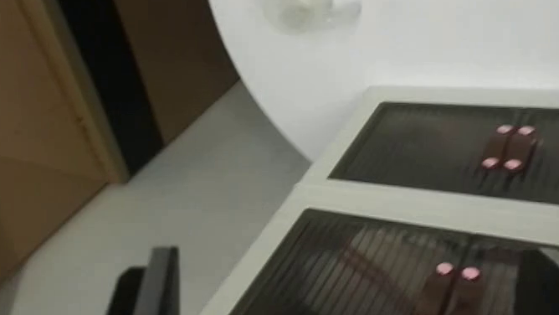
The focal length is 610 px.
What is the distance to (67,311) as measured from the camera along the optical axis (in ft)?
3.62

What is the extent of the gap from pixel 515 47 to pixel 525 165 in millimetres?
197

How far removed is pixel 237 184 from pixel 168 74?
0.41 metres

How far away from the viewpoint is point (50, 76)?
1304mm

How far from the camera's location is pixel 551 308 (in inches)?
5.86

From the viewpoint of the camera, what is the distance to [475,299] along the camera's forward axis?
58.6cm

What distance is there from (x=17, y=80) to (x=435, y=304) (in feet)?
3.21

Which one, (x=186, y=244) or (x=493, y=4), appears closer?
(x=493, y=4)

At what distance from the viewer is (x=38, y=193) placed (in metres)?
1.25

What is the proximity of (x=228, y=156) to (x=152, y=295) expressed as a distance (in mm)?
1365

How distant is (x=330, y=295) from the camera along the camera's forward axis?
0.63m

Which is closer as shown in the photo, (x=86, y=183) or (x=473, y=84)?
(x=473, y=84)

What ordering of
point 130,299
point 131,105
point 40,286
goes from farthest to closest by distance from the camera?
1. point 131,105
2. point 40,286
3. point 130,299

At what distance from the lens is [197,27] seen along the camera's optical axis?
1706 millimetres

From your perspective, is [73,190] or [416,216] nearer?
[416,216]

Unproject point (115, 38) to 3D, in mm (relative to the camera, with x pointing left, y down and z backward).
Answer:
(382, -275, -1425)

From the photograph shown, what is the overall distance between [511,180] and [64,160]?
947 mm

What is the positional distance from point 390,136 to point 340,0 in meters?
0.23

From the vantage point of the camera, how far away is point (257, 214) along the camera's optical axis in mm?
1257

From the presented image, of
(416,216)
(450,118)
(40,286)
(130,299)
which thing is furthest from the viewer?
(40,286)

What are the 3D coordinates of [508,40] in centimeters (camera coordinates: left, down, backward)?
(-30.2, -15.4, -86.1)

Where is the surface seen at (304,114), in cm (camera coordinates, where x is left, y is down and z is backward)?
(-4.2, -7.5, -110.4)

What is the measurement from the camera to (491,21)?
857mm
